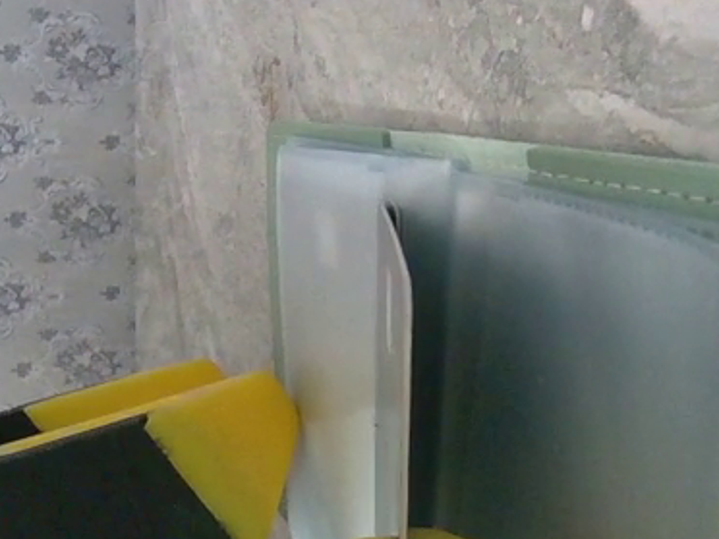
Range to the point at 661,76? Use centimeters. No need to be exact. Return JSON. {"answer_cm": 8}
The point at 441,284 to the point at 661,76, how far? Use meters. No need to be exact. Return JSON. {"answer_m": 0.05}
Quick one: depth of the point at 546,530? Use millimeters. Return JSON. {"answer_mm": 95}
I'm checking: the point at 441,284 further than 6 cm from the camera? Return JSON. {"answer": true}
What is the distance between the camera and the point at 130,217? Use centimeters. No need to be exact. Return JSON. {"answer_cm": 59}
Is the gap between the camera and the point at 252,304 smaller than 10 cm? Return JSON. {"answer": false}
